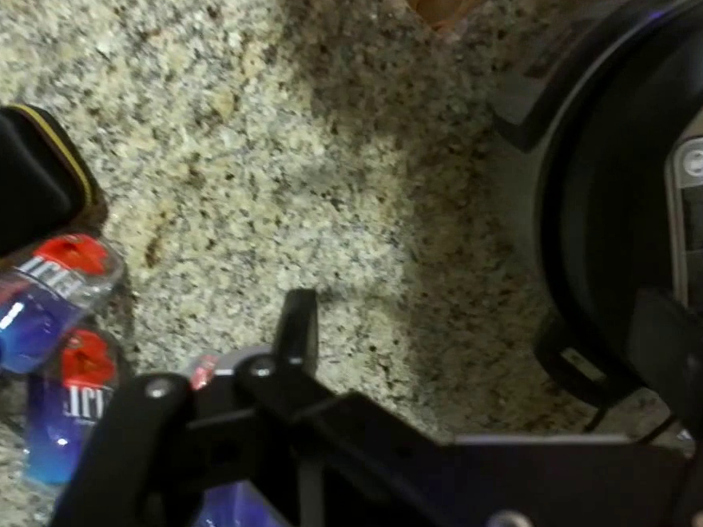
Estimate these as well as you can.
1. how far away is the lid near column 596, row 200 from the camera in this shot
(1) 10.8 in
(2) 70.0 in
(3) 20.1 in
(4) 37.5 in
(1)
2. How far from the camera would you say the spot at pixel column 179, row 288 is?
(1) 10.0 in
(2) 14.6 in
(3) 6.8 in
(4) 21.4 in
(4)
3. Range to the spot at pixel column 368, row 343?
(1) 10.9 in
(2) 21.8 in
(2)
4. What depth does the camera see the spot at pixel column 101, row 317 at?
(1) 75.9 in
(2) 40.6 in
(3) 21.7 in
(3)
5. Determine whether the spot at pixel column 126, row 101 or the spot at pixel column 303, row 385 is closer to the camera.
(1) the spot at pixel column 303, row 385
(2) the spot at pixel column 126, row 101
(1)
6. Determine whether the spot at pixel column 81, row 241 is positioned at a distance of less than 10 in from the camera.
(1) Yes
(2) No
(2)
